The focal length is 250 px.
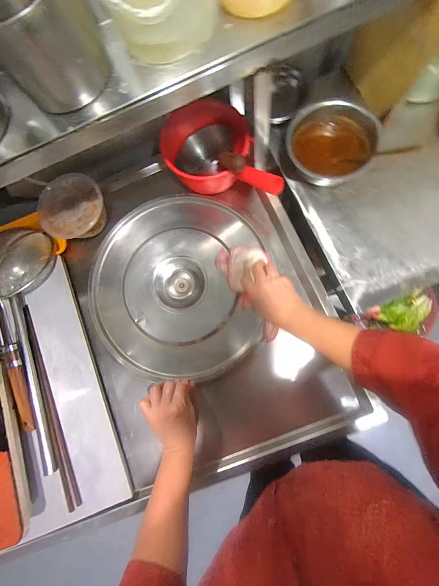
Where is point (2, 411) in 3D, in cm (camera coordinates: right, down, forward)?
(-41.7, 22.7, 47.1)

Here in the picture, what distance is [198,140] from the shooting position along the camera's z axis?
53.0 centimetres

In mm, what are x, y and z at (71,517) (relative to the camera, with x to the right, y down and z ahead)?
(-286, 435, 476)

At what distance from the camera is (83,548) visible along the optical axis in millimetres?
1420

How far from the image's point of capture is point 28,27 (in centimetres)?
25.9

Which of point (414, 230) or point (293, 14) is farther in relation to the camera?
point (414, 230)

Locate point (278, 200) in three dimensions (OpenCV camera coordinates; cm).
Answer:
(12.7, -19.9, 52.9)

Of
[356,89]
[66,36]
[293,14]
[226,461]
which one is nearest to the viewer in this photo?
[66,36]

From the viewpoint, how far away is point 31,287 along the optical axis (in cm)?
56.2

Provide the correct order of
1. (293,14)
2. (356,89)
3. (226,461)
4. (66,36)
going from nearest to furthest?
(66,36) → (293,14) → (226,461) → (356,89)

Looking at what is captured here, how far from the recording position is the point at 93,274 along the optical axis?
547mm

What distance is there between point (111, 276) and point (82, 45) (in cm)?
37.6

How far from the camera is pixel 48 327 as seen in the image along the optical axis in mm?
542

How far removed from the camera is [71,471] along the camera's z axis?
0.495 metres

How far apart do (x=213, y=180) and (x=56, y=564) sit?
6.834ft

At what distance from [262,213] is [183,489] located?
0.528 meters

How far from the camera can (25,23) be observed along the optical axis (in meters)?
0.256

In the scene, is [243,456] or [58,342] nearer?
[243,456]

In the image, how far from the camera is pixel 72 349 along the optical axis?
21.43 inches

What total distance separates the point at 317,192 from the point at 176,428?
0.522 meters

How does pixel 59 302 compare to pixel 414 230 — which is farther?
pixel 59 302

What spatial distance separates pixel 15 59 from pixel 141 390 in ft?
1.818
